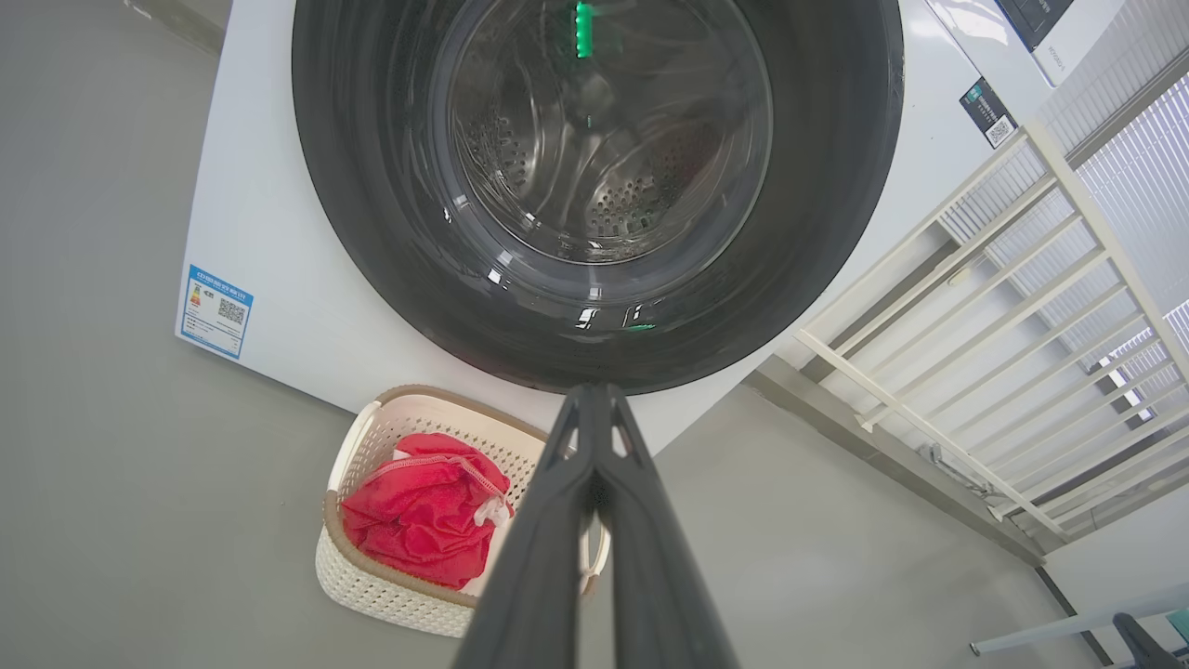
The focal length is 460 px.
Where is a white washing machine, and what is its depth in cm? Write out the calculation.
Location: (576, 137)
Endpoints: (190, 225), (914, 225)
Size in pixels = 914 - 190 = 724 px
Real size ≈ 71.3 cm
Depth = focal length × real size / size in pixels = 460 × 71.3 / 724 = 45.3 cm
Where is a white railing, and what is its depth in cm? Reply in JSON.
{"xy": [1022, 438], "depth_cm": 165.8}
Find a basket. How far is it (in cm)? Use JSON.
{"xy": [411, 602], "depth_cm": 37.2}
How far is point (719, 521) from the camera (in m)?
0.89
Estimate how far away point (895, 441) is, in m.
1.72
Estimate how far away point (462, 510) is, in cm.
46.0
